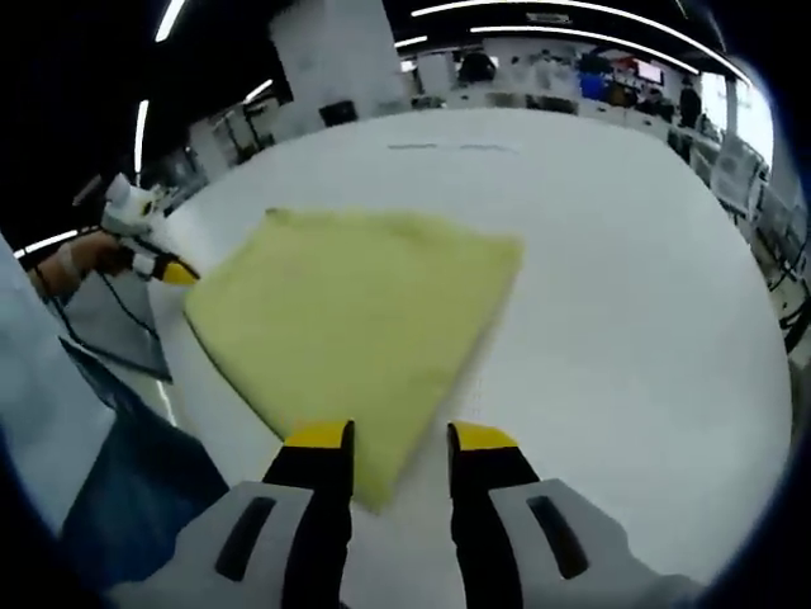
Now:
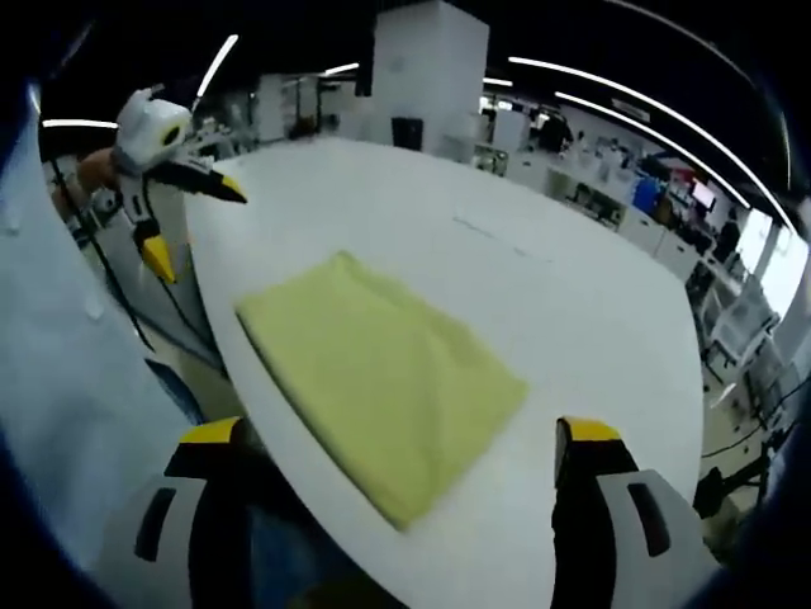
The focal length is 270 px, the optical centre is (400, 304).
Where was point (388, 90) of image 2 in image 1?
[307, 88]
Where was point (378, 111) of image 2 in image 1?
[305, 109]
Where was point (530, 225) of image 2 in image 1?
[474, 127]
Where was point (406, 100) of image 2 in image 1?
[328, 90]
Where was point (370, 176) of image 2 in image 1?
[304, 155]
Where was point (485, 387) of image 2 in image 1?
[459, 262]
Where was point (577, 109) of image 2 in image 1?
[498, 38]
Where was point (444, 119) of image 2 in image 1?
[371, 91]
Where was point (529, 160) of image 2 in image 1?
[465, 94]
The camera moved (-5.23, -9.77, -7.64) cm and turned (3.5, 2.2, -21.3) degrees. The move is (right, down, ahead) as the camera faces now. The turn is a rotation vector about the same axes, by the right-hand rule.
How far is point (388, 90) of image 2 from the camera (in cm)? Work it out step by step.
Same point in image 1: (307, 88)
Lens distortion: too large to triangulate
Estimated depth ~ 250.6 cm
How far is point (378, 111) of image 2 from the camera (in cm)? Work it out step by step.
Same point in image 1: (305, 109)
Lens distortion: too large to triangulate
Estimated depth ~ 275.6 cm
